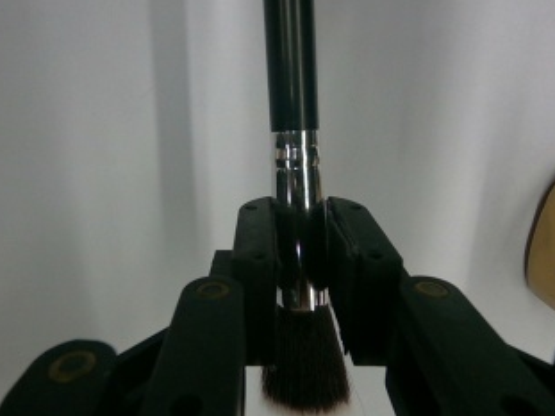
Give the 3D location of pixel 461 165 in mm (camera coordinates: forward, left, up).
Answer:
(188, -88, 21)

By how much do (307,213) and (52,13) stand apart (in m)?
0.12

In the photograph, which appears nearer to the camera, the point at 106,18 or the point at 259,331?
the point at 259,331

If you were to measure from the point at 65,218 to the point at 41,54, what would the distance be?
0.207 ft

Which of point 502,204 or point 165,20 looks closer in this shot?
point 165,20

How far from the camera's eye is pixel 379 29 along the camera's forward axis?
0.530 ft

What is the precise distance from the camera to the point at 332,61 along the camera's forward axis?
16.1cm

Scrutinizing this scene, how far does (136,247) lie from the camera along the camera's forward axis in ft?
0.54

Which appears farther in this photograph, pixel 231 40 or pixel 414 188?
pixel 414 188

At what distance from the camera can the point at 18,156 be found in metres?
0.15

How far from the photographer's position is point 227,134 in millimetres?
161

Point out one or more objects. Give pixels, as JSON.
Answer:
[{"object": "make-up brush", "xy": [289, 74]}]

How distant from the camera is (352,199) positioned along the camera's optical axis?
18.1 cm

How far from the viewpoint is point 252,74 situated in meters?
0.16

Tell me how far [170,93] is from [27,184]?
0.07 metres

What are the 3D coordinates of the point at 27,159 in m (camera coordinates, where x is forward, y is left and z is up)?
(0.147, 0.097, 0.019)

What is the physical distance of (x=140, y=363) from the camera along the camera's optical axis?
2.50 inches

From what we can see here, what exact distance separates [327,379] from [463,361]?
1.56 inches
